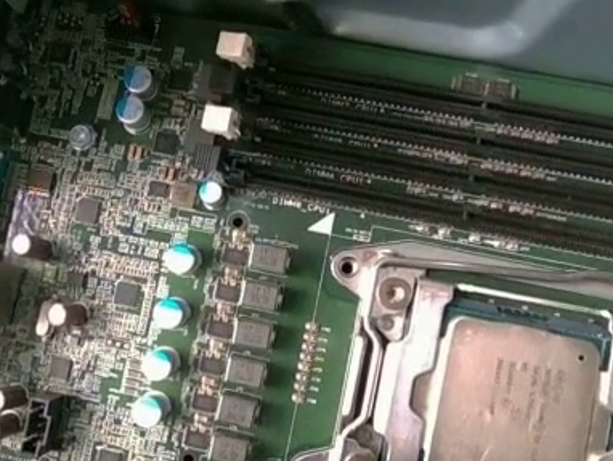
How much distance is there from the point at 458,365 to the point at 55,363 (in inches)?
4.27

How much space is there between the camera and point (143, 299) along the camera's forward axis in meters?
0.175

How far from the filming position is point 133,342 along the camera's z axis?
173 millimetres

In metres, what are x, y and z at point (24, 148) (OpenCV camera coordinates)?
(-0.082, -0.024, 0.179)

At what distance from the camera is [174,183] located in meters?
0.178

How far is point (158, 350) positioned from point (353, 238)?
0.200 ft

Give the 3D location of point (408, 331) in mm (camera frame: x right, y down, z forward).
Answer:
(26, 26, 168)

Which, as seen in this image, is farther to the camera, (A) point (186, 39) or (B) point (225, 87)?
(A) point (186, 39)

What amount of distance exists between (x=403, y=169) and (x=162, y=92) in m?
0.072

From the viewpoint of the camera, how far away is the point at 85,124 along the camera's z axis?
0.590 feet

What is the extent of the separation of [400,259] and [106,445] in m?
0.095

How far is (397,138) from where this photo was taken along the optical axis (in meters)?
0.177

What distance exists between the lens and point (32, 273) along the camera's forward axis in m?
0.175

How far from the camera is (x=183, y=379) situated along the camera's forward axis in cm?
17.2

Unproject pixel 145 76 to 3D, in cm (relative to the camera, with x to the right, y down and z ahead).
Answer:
(-4.5, -4.3, 17.3)

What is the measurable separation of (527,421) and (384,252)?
55mm

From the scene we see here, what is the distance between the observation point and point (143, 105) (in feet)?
0.567

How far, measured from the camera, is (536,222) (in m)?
0.176

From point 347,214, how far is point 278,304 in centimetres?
3.1
